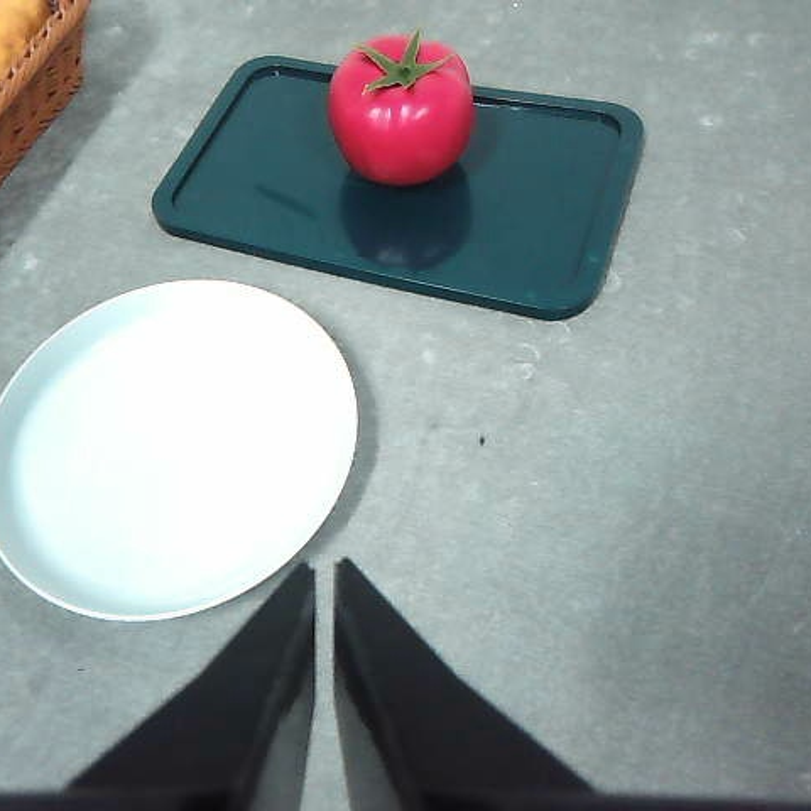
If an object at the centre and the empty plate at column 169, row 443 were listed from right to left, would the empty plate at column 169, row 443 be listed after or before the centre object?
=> after
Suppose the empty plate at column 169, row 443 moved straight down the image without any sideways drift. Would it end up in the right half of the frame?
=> no
